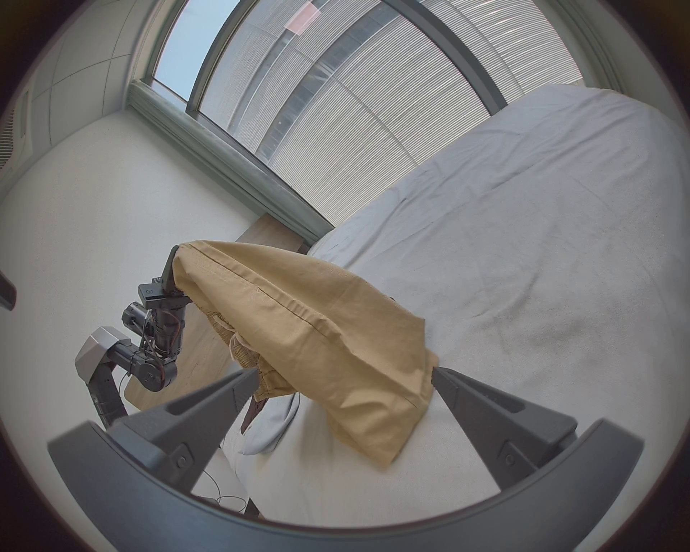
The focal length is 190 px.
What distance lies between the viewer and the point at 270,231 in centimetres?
134.5

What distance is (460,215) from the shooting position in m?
0.40

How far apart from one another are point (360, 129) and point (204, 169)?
1.26 meters

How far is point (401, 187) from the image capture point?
0.86 m

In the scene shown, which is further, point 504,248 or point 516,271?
point 504,248

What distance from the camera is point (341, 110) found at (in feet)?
3.01

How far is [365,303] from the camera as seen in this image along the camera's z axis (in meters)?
0.25

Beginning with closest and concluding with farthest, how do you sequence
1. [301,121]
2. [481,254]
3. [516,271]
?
[516,271] < [481,254] < [301,121]

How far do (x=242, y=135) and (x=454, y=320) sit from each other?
1.76m

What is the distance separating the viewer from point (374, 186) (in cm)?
121.6

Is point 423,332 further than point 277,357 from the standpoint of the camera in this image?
Yes

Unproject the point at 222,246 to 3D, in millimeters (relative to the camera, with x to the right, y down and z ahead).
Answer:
(-179, -44, 241)

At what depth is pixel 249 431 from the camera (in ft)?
1.23

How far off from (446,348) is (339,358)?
0.16m

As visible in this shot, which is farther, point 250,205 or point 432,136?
point 250,205

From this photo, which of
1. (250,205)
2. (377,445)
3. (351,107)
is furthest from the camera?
(250,205)

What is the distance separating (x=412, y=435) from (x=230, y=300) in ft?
0.95

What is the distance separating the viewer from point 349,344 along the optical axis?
0.22 meters

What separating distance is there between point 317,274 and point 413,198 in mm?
586

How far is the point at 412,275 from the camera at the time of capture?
406 mm

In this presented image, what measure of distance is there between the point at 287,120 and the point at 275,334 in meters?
1.43

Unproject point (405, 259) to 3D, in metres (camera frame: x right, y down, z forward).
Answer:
(0.156, -0.045, 0.465)

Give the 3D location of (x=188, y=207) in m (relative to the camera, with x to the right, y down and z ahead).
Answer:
(-1.107, -0.491, 1.025)
